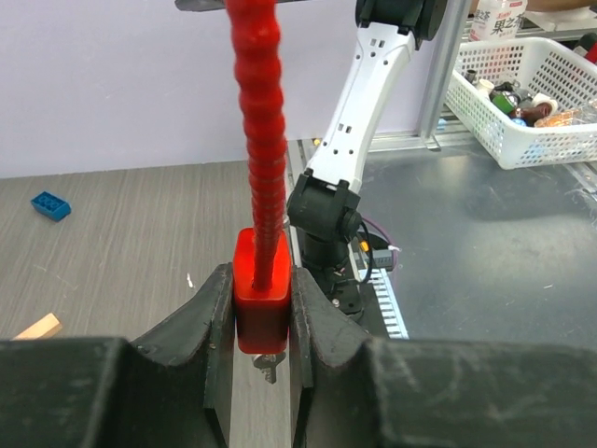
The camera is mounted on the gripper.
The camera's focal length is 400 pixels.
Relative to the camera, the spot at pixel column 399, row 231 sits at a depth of 64 cm.
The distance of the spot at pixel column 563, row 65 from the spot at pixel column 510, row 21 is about 14 cm.
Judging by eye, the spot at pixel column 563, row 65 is 85 cm from the camera.
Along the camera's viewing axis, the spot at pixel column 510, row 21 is 89 cm out.
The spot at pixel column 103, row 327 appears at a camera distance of 52 cm.
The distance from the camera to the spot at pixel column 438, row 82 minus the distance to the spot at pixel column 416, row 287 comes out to 18 cm.
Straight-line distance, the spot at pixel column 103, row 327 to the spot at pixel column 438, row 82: 68 cm.
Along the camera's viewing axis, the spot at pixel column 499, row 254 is 61 cm out.
